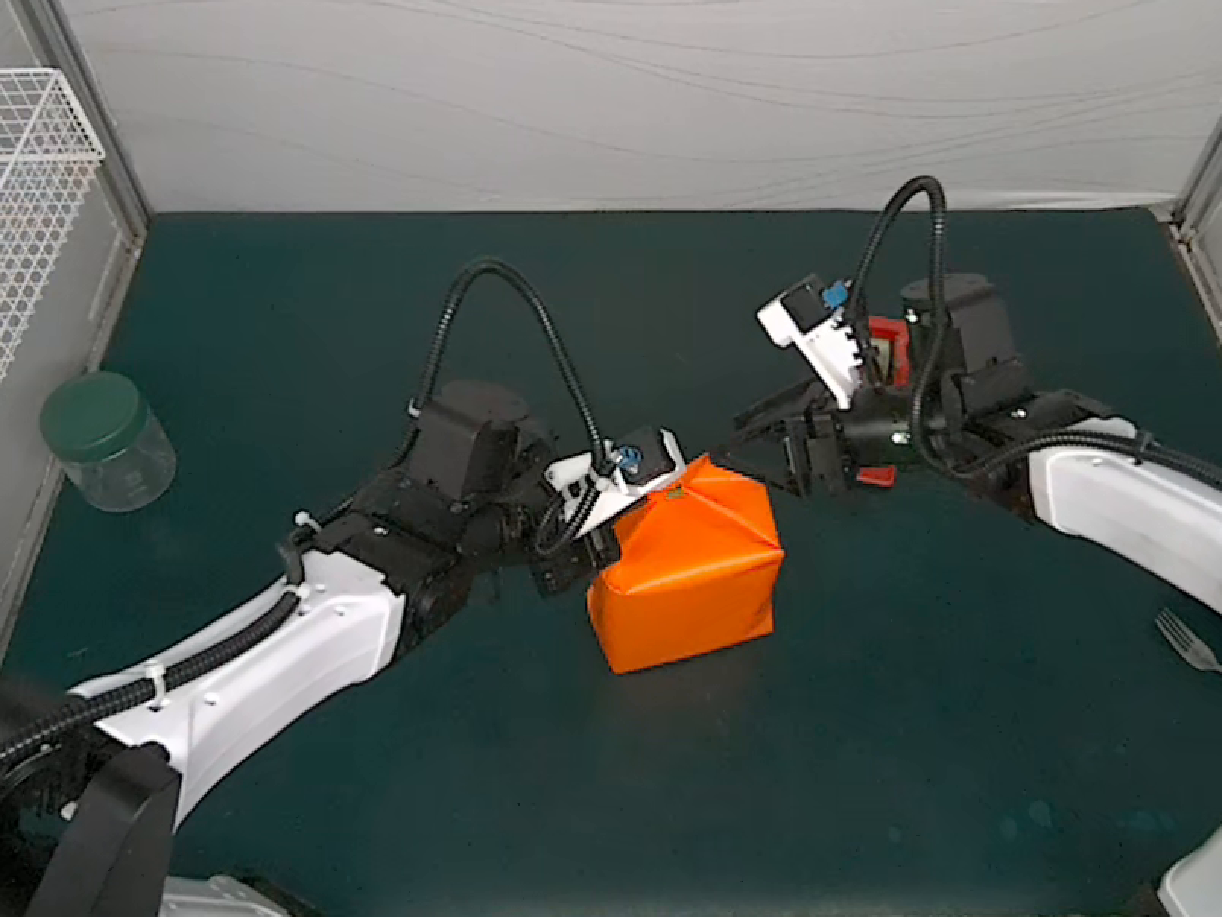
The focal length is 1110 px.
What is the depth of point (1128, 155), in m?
1.228
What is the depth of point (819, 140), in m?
1.209
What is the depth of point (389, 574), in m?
0.615
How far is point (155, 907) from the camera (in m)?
0.452
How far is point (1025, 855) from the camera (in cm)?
83.2
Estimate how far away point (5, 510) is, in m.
1.046
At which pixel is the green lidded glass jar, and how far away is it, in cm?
(120, 455), 94.0 cm
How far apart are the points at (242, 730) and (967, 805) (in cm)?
58.4
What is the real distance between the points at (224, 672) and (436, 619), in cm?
16.4
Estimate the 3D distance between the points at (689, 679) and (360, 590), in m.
0.385
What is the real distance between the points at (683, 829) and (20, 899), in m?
0.506
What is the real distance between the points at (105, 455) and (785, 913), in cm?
64.8
